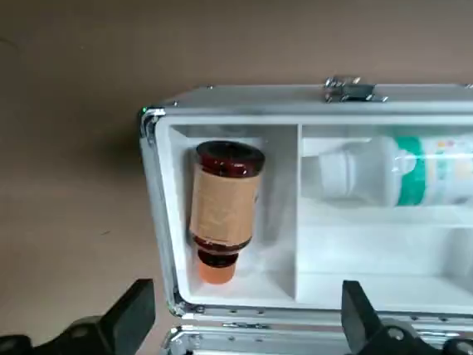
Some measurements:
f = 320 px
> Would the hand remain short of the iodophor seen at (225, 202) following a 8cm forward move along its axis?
No.
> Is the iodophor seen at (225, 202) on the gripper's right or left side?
left
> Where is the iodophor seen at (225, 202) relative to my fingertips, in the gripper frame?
1.8cm to the left, 3.2cm up, 4.6cm forward.
